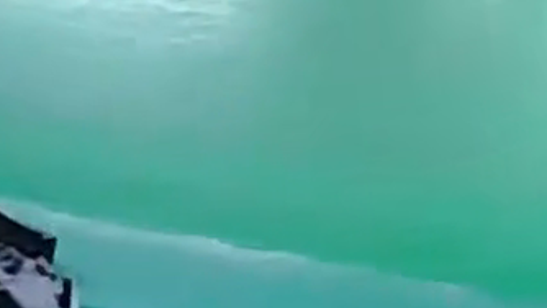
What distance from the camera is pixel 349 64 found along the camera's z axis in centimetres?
39.2

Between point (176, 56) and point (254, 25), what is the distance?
3.1 cm

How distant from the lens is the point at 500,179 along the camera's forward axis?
1.206ft

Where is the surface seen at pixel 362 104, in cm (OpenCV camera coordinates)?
(3.1, -1.7, 38.3)

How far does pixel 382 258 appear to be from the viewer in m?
0.35

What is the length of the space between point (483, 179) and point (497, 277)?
4.0cm

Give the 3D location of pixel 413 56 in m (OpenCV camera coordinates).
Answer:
(0.050, -0.035, 0.395)

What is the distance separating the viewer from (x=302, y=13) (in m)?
0.41

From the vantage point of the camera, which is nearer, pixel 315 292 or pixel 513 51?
pixel 315 292

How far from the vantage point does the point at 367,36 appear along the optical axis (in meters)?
0.40

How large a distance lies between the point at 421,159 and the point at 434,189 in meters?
0.01

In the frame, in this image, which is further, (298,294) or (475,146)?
(475,146)

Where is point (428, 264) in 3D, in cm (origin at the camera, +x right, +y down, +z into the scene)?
(4.9, 3.5, 34.6)

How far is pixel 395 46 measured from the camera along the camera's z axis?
0.40 metres

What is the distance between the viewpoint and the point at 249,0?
1.348 ft

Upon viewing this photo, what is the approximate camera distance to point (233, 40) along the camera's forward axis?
402mm

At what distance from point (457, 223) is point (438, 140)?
0.112ft

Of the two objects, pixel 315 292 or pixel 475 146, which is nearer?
pixel 315 292

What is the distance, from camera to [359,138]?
37.7 cm

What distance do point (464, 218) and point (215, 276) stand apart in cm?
8.4

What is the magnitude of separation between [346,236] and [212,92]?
74 mm
